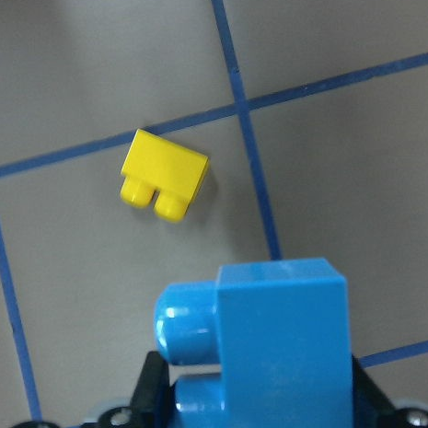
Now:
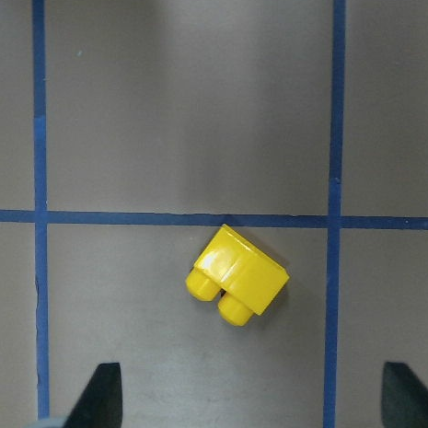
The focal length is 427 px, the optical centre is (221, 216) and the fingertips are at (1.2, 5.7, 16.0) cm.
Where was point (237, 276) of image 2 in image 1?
[162, 170]
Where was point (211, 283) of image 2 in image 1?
[142, 186]
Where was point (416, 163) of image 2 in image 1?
[299, 34]
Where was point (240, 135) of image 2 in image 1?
[139, 53]
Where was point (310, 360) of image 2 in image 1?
[254, 241]
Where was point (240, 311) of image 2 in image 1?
[174, 205]
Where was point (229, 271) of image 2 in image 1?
[154, 168]
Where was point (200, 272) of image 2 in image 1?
[129, 178]
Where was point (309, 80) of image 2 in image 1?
out of view
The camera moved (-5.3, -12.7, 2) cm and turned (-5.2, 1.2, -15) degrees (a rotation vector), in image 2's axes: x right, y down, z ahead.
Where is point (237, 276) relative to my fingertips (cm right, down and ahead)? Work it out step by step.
Same point in image 1: (162, 170)
Lens distortion: small
Without the rotation = (162, 170) rotated by (5.2, -1.2, 15) degrees = (171, 115)
Disparity in y = 115 - 276 = -161 px
Pixels from centre = 115 - 216 = -101 px
Depth = (focal length · move down - pixels from centre · move ahead) / disparity = (427 · (-12.7) - (-101) · 2) / (-161) = (-5422.9 - (-202)) / (-161) = -5220.9 / (-161) = 32.4 cm
Right of the camera = (x - centre x) · depth / focal length = (237 - 221) · 32.4 / 427 = 1.2 cm
Down from the camera = (y - centre y) · depth / focal length = (276 - 216) · 32.4 / 427 = 4.6 cm
From the fingertips = (right, down, depth) - fingertips = (1.2, 4.6, 32.4) - (1.2, 5.7, 16.0) = (0.0, -1.1, 16.4) cm
Between the fingers? no
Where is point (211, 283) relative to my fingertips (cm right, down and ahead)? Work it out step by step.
Same point in image 1: (142, 186)
Lens distortion: small
Without the rotation = (142, 186) rotated by (5.2, -1.2, 15) degrees = (147, 126)
Disparity in y = 126 - 283 = -157 px
Pixels from centre = 126 - 216 = -90 px
Depth = (focal length · move down - pixels from centre · move ahead) / disparity = (427 · (-12.7) - (-90) · 2) / (-157) = (-5422.9 - (-180)) / (-157) = -5242.9 / (-157) = 33.4 cm
Right of the camera = (x - centre x) · depth / focal length = (211 - 221) · 33.4 / 427 = -0.8 cm
Down from the camera = (y - centre y) · depth / focal length = (283 - 216) · 33.4 / 427 = 5.2 cm
From the fingertips = (right, down, depth) - fingertips = (-0.8, 5.2, 33.4) - (1.2, 5.7, 16.0) = (-2.0, -0.5, 17.4) cm
Between the fingers? no
